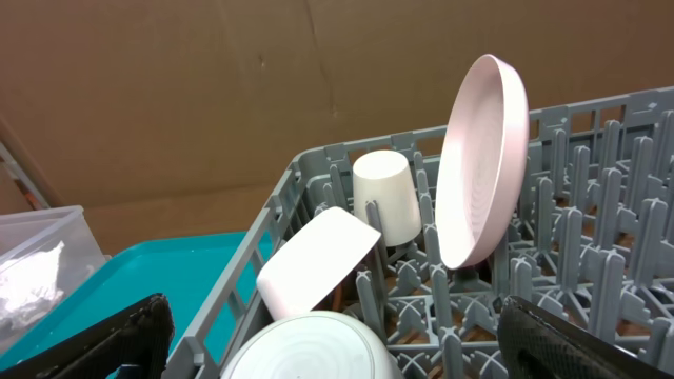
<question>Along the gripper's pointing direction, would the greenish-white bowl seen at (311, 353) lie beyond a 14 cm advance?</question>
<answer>No.</answer>
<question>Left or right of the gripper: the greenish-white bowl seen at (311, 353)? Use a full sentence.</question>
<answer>The lateral correction needed for the greenish-white bowl seen at (311, 353) is to the left.</answer>
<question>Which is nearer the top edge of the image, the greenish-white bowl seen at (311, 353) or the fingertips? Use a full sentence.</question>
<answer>The fingertips are closer to the top edge than the greenish-white bowl seen at (311, 353).</answer>
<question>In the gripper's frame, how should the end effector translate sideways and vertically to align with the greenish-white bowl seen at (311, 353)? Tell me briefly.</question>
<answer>Go 1.3 cm left and 9.4 cm down.</answer>
